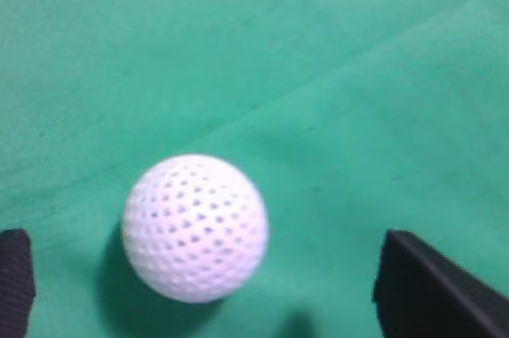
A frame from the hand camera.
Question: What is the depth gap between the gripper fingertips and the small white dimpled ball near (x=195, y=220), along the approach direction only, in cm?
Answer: 0.9 centimetres.

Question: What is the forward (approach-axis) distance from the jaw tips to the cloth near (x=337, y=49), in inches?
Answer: 2.7 inches.

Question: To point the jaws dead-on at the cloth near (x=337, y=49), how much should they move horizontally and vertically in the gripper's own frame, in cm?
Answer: 4.3 centimetres right, then 3.9 centimetres up.

